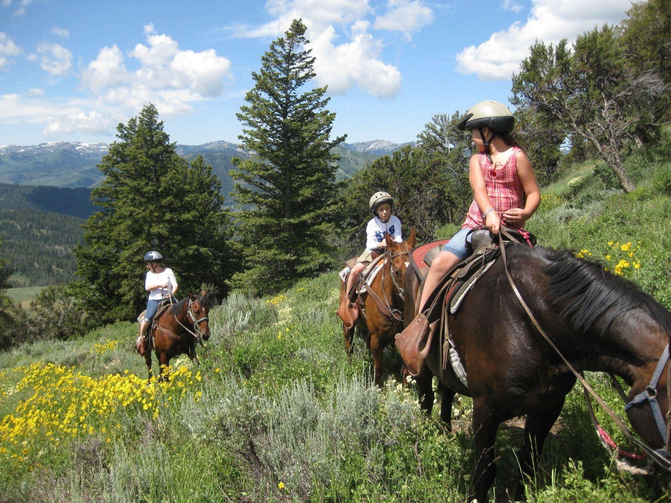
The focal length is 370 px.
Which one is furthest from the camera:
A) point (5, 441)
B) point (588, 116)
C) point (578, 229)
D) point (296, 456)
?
point (588, 116)

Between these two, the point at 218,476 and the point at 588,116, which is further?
the point at 588,116

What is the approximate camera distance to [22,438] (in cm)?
480

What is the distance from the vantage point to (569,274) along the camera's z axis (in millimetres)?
2178

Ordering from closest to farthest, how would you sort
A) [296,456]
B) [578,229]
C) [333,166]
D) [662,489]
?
[662,489], [296,456], [578,229], [333,166]

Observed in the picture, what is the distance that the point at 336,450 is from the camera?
327 centimetres

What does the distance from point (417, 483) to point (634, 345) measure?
182 cm

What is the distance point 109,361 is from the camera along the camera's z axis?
1225 centimetres

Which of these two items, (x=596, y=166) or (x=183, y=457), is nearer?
(x=183, y=457)

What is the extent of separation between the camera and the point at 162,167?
34.2 metres

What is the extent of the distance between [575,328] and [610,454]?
0.74 m

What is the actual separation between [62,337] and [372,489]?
36133 millimetres

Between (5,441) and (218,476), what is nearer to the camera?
(218,476)

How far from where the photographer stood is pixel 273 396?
440 cm

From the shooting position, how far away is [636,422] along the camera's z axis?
1717mm

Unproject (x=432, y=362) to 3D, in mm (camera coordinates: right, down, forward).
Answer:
(866, 992, 3332)

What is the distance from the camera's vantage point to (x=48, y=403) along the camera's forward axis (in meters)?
5.94

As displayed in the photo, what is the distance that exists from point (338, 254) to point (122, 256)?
56.3 feet

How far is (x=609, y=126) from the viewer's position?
13.4m

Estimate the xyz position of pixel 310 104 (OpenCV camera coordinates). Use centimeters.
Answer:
(-172, -1001, 2556)

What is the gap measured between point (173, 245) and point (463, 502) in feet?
107

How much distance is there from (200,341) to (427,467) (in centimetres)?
554

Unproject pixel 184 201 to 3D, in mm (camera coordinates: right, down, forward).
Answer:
(-13493, -4488, 33375)
